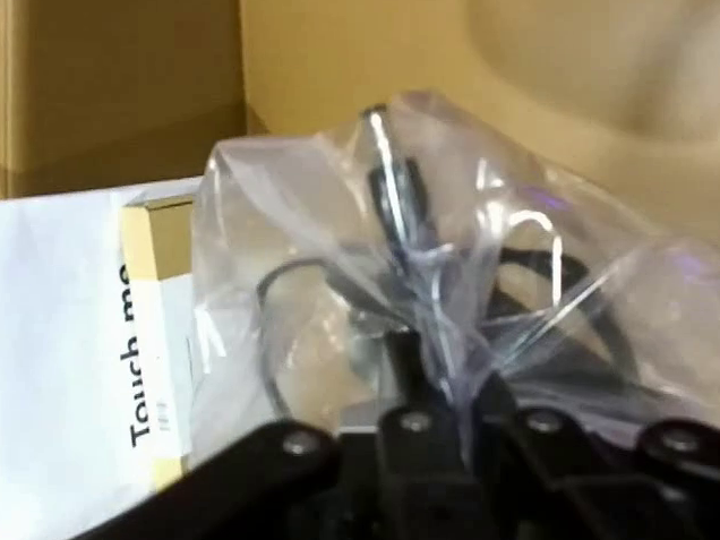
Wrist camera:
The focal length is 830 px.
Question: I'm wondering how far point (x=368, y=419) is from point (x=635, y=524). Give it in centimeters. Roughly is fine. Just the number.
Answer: 5

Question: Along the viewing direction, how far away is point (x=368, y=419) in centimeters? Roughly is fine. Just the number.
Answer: 14

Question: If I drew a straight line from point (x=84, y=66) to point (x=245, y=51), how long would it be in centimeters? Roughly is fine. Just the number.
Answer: 20

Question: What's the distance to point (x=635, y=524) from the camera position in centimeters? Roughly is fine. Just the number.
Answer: 10

